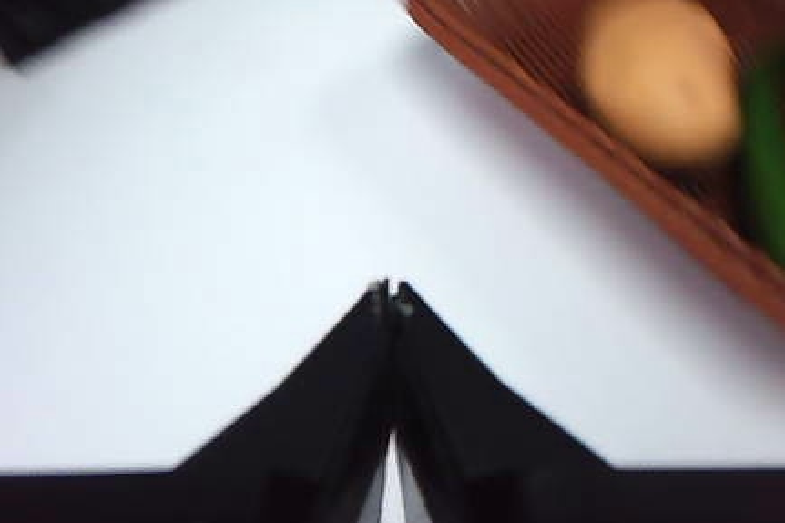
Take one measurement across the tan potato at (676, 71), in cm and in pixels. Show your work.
Actual size ≈ 6.6 cm
Edge pixels: (581, 83), (733, 65)
Size in pixels = √((733 - 581)² + (83 - 65)²) = 153 px
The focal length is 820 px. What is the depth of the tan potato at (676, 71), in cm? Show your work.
Distance = focal length × actual size / size in pixels = 820 × 6.6 / 153 = 35.4 cm
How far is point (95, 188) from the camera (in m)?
0.48
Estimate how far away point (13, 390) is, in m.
0.39
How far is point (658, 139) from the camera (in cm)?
35.1
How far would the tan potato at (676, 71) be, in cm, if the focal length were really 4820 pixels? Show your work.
Distance = focal length × actual size / size in pixels = 4820 × 6.6 / 153 = 207.9 cm
